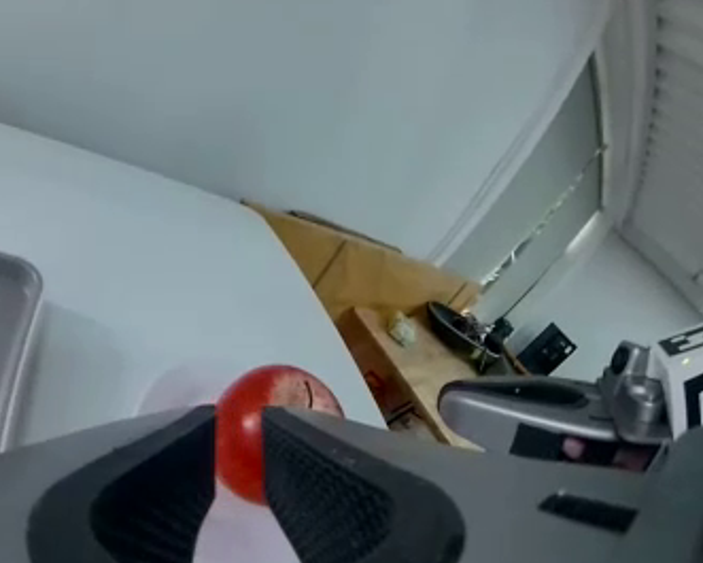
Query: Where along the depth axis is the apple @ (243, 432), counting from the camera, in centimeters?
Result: 14.8 cm
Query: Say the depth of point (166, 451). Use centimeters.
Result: 7.2 cm
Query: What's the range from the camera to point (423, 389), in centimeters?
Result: 122.9 cm
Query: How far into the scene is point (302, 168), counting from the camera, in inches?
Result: 29.9 in
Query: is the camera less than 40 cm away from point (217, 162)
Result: nope
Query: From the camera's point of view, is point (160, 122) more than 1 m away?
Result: nope
